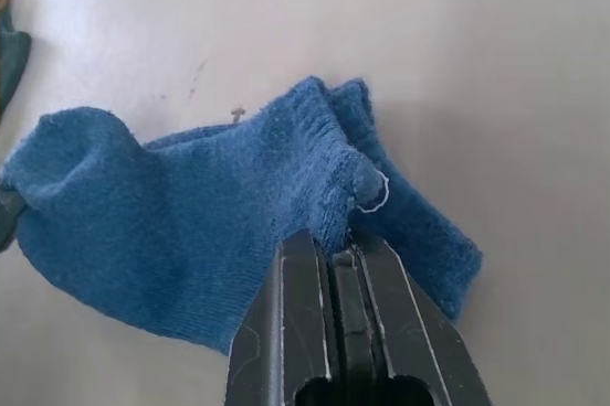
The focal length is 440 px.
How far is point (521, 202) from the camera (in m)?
0.121
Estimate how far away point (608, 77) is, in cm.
11.8
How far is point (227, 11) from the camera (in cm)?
20.9
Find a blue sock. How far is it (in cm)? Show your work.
Location: (160, 235)
Opposite edges: (185, 141), (212, 347)
Size in pixels = √((212 − 185)² + (347 − 141)²) = 208 px
Actual size ≈ 7.2 cm
Distance = focal length × actual size / size in pixels = 440 × 7.2 / 208 = 15.2 cm
